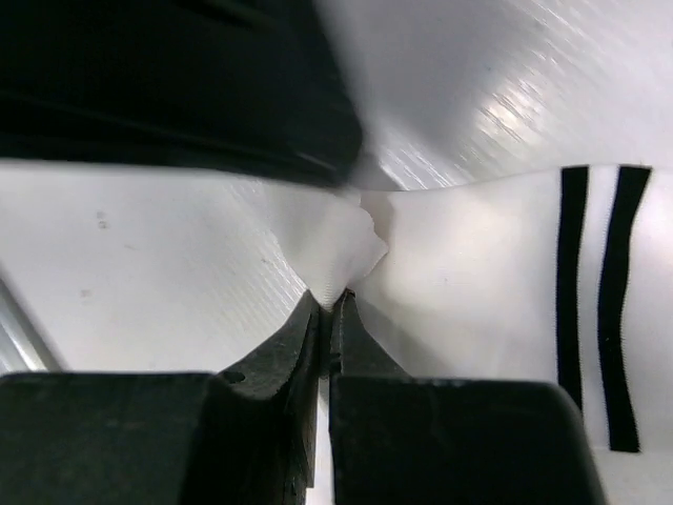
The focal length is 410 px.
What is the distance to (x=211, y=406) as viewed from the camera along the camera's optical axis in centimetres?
3.4

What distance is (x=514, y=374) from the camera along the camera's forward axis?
5.15 inches

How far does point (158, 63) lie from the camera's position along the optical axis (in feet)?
0.20

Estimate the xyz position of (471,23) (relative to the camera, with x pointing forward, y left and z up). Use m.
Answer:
(0.127, -0.039, 0.070)

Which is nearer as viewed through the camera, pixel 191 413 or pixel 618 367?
pixel 191 413

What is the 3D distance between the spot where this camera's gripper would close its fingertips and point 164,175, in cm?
9.9

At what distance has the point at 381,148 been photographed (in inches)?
5.61

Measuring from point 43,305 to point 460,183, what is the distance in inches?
9.29

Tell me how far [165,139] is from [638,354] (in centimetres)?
13.2

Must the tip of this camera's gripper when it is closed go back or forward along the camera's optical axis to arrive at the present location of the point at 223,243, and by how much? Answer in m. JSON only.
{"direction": "forward", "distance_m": 0.025}

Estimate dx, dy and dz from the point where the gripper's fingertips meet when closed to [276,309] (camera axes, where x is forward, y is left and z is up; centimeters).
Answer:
(1.7, 2.2, -0.5)

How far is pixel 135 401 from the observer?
3.3cm

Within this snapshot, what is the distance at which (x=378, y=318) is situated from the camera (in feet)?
0.49

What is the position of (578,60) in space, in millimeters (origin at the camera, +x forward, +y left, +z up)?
(116, -67, 54)

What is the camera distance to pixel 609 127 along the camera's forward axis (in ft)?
0.38

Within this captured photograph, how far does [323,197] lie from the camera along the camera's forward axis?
143 mm

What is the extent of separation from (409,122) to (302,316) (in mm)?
73

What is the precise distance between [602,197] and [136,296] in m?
0.20

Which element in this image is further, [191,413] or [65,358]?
[65,358]

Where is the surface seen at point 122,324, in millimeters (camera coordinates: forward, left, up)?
(205, 111, -37)

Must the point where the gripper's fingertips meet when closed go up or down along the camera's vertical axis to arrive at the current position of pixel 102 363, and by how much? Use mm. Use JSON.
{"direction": "down", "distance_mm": 41}

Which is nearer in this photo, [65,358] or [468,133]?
[468,133]

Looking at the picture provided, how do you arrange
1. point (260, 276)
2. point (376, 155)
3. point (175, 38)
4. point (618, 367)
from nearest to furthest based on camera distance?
point (175, 38), point (618, 367), point (376, 155), point (260, 276)

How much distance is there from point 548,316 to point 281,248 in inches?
3.81

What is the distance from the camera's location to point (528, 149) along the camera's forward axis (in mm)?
124

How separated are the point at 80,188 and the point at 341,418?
0.747 ft

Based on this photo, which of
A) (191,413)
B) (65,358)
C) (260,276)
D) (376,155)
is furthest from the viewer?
(65,358)
